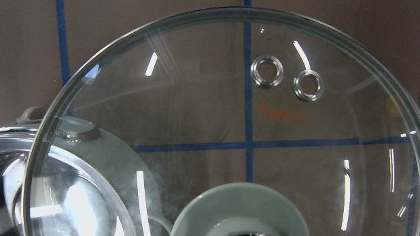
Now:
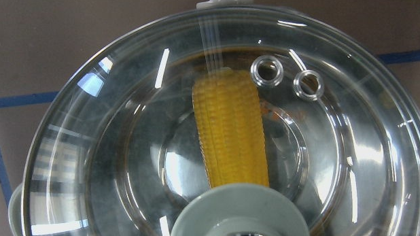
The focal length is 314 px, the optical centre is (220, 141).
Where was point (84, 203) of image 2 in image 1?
out of view
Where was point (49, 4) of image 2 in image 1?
out of view
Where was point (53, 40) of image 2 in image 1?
out of view
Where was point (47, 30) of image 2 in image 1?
out of view
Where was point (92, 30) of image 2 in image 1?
out of view
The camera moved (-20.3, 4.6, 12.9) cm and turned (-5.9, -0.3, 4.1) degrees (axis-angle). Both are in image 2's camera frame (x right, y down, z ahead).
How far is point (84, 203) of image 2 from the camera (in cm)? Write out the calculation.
In image 1: out of view, so can't triangulate
Depth ≈ 20.3 cm
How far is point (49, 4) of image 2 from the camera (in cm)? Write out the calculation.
In image 1: out of view, so can't triangulate
Depth ≈ 28.4 cm
